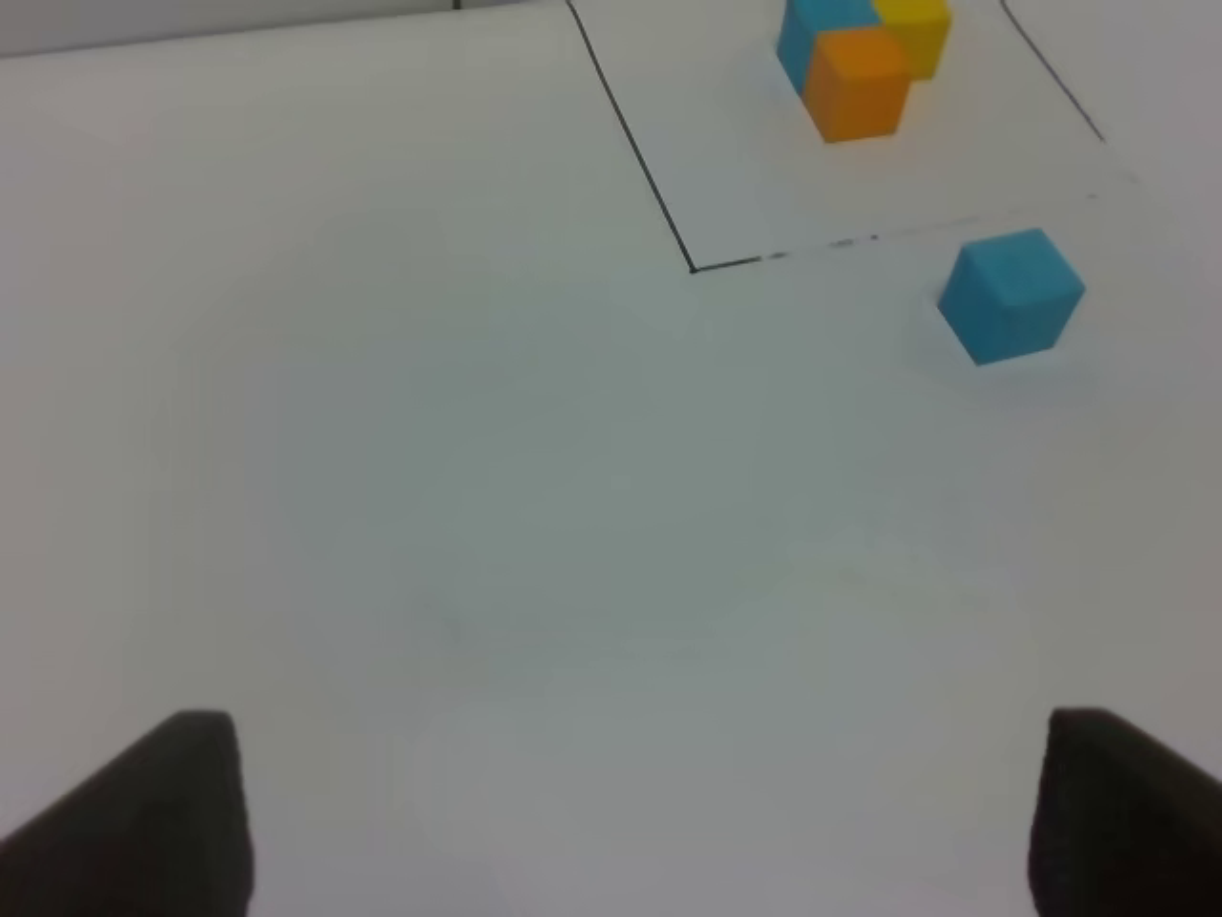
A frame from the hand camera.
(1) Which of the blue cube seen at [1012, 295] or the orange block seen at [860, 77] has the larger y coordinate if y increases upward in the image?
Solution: the orange block
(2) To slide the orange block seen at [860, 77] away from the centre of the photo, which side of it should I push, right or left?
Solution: left
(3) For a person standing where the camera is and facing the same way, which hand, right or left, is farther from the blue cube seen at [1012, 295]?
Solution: left
